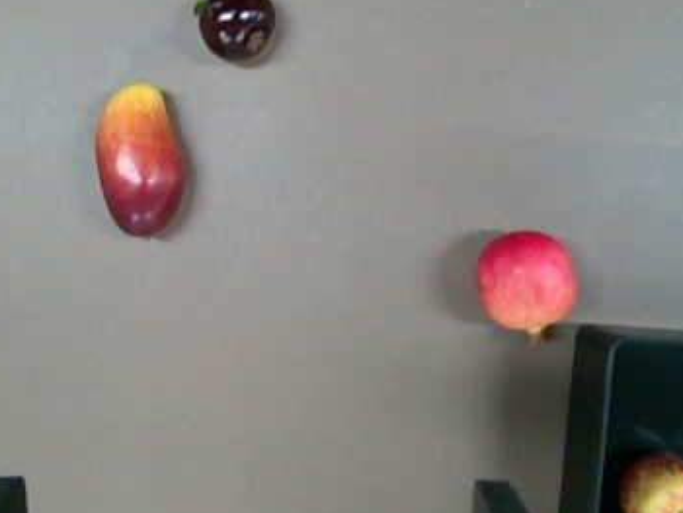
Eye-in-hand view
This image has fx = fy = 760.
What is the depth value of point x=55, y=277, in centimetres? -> 63.9 centimetres
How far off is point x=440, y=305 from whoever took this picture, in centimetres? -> 64.3 centimetres
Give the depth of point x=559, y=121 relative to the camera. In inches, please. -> 24.8 inches
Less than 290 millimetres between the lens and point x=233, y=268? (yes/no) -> no
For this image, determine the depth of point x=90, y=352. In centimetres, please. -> 64.5 centimetres
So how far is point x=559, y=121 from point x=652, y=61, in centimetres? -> 8.9 centimetres
